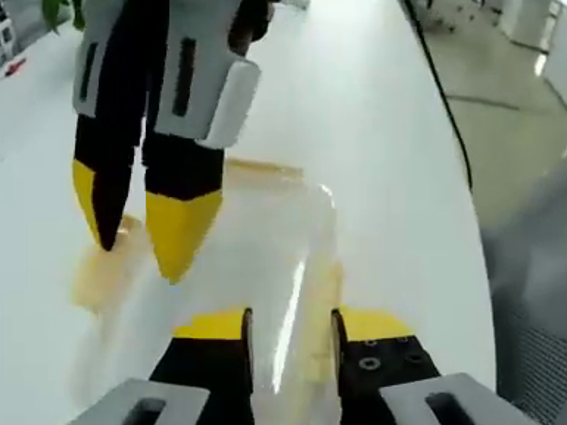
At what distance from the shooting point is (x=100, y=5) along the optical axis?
99 mm

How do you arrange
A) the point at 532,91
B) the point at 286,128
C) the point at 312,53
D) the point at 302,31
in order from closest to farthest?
the point at 286,128 → the point at 312,53 → the point at 302,31 → the point at 532,91

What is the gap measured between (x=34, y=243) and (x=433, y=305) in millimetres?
366

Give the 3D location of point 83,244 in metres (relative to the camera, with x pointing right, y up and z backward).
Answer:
(-0.184, -0.037, -0.246)

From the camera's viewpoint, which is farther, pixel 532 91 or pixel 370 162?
pixel 532 91

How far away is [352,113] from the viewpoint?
340 mm

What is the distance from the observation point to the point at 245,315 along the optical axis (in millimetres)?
103

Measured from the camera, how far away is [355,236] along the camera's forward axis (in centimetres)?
24.5

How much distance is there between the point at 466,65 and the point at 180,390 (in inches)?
103.84

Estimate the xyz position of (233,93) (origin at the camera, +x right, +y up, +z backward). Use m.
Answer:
(-0.016, 0.036, -0.089)

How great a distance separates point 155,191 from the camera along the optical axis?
0.11m

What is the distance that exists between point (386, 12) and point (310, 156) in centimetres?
52.5

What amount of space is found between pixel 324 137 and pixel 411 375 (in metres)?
0.28

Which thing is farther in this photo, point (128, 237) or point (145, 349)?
point (128, 237)

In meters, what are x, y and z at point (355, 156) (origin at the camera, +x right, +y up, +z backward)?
(0.071, 0.054, -0.299)

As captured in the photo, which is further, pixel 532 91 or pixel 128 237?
pixel 532 91

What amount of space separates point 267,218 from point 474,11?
4446 millimetres

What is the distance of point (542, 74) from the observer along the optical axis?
75.11 inches

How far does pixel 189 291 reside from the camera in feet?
0.73

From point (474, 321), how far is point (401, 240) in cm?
9.1

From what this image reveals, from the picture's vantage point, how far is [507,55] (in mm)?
2102

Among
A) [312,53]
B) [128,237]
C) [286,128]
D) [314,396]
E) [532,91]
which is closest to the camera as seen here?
[314,396]

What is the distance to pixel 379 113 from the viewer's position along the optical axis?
33.9cm
